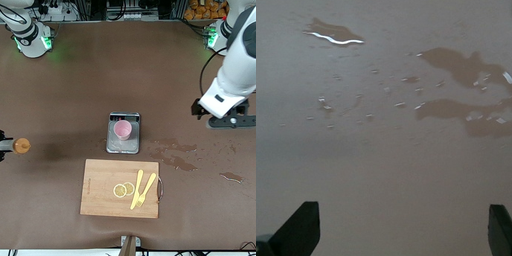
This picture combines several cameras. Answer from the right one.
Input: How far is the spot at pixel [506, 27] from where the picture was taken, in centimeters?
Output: Roughly 45.1 cm.
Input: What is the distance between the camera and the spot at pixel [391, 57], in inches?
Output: 19.9 in, roughly.
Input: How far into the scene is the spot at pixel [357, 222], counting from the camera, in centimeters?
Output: I'd estimate 59.0 cm.
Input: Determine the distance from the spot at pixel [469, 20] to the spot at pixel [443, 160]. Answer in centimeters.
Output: roughly 25.2 cm
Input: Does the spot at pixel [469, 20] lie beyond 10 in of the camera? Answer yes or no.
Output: Yes
